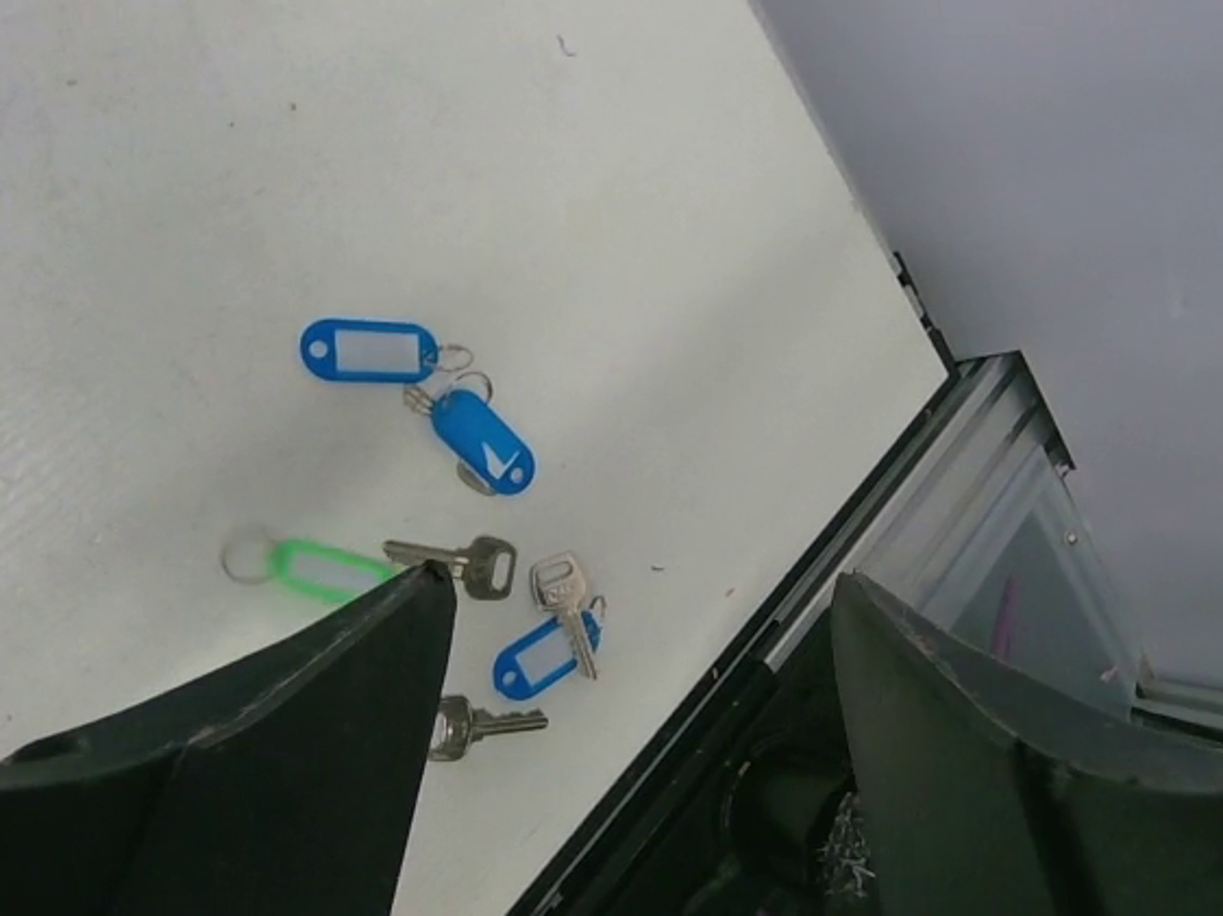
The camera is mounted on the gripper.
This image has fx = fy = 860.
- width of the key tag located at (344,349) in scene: 22 mm
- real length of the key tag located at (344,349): 61 mm
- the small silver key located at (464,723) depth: 327 mm
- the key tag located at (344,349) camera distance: 302 mm
